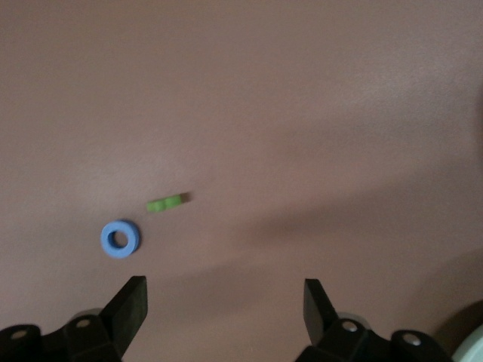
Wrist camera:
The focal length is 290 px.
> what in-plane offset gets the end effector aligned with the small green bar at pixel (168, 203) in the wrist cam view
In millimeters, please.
left: 50 and up: 41
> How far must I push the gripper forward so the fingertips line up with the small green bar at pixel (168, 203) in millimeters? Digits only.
72
